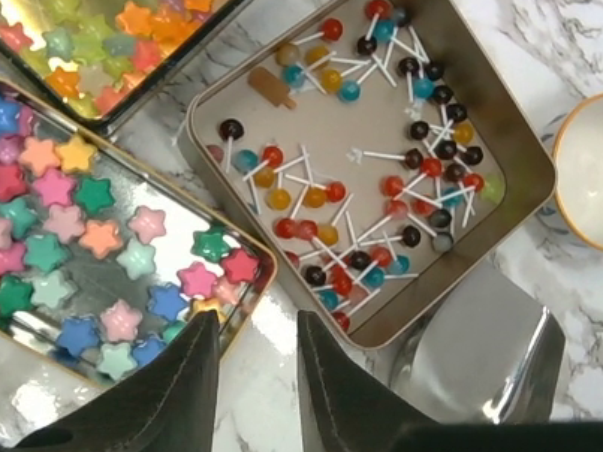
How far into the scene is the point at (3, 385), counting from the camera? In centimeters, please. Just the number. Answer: 34.4
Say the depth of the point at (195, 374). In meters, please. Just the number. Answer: 0.102
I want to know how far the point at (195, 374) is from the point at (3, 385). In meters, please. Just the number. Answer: 0.299
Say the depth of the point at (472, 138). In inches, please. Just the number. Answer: 16.8
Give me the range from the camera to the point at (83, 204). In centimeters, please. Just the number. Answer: 34.2
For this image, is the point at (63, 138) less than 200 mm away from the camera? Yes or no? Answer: no
